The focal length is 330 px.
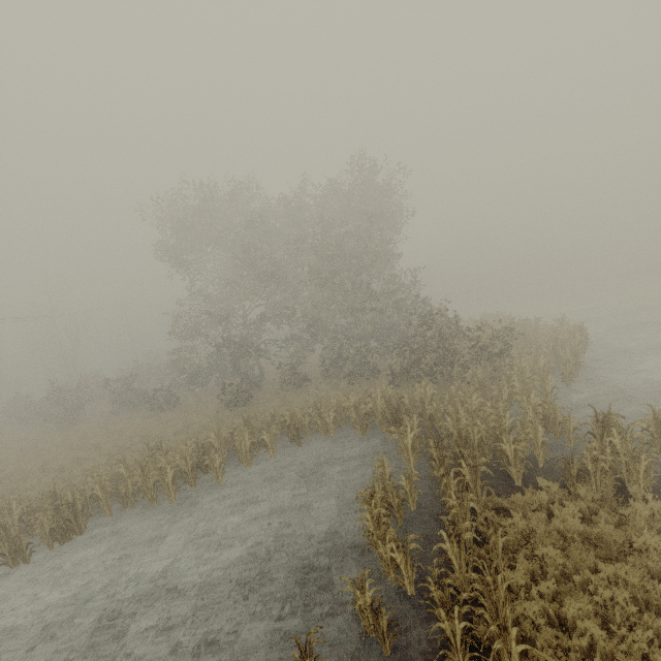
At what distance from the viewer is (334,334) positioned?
976 inches

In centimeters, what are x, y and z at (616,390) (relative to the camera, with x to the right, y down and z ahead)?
(1294, 274, 1498)

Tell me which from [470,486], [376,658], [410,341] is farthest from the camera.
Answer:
[410,341]

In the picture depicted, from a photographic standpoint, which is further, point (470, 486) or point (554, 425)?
point (554, 425)

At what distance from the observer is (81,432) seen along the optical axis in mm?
24578

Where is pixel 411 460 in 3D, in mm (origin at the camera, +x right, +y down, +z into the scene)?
(2900, 4636, 11820)

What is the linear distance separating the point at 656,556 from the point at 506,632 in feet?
14.6

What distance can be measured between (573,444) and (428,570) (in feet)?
23.6

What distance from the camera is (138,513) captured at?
1298 cm

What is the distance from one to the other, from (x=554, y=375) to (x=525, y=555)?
13556 mm

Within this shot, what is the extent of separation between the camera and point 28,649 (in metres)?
8.05

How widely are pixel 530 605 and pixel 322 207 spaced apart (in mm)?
25236

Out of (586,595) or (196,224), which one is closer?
(586,595)

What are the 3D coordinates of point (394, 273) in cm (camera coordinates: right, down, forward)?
(473, -427, 2461)

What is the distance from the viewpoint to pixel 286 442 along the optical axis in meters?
16.7

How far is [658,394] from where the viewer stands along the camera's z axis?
1394cm

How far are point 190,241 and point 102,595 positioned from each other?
20.5 m

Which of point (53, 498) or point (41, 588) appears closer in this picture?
point (41, 588)

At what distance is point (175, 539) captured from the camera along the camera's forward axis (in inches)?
432

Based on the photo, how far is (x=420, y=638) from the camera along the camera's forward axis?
6367 mm

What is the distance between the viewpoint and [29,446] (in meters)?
23.7

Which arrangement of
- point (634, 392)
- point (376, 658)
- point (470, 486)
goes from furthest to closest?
point (634, 392) > point (470, 486) > point (376, 658)
